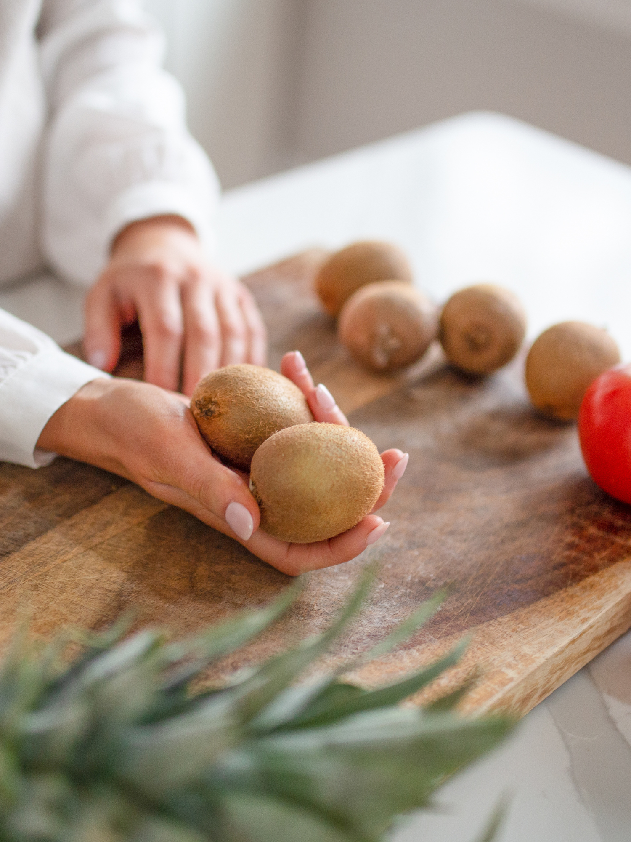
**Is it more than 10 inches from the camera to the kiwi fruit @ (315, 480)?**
Yes.

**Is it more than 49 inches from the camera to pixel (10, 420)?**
No.

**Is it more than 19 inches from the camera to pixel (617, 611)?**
Yes.

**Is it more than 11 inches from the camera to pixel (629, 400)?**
Yes.

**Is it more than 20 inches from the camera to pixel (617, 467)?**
Yes.

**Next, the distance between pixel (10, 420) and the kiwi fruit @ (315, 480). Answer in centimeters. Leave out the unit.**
18.4

